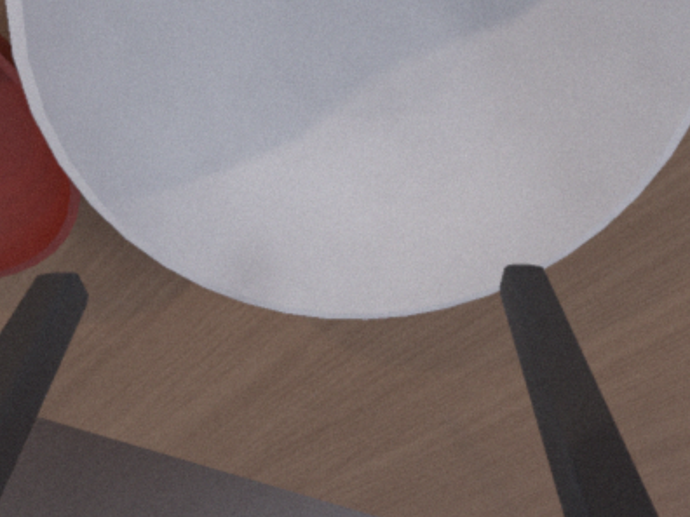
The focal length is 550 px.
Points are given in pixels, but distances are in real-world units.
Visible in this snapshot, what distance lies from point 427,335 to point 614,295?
0.325 ft

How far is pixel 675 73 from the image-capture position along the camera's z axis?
14.0cm

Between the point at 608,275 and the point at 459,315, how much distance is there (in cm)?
7.7

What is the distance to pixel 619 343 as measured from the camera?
12.35 inches

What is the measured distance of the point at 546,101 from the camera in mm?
177

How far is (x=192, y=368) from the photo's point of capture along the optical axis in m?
0.310

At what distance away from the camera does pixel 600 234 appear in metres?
0.249

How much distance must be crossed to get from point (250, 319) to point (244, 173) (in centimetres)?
10.8

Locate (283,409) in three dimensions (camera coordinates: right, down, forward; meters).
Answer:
(-0.039, 0.095, 0.348)

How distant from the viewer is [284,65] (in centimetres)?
17.9

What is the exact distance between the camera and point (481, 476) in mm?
437

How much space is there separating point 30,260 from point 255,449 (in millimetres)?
233

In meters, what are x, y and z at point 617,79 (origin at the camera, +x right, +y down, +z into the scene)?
(0.081, -0.053, 0.158)

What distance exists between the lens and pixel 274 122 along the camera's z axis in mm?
193
